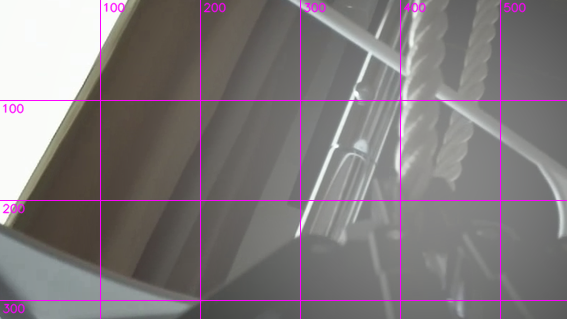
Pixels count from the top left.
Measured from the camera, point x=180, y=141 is 1.00 m away.
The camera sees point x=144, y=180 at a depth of 0.98 m.
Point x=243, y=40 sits 1.08 m from the camera.
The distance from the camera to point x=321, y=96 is 1.49 m.
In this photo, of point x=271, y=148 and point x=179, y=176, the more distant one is point x=271, y=148.
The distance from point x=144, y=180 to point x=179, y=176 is 0.08 m.
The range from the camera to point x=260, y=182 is 1.35 m.
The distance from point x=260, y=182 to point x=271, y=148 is 0.09 m.
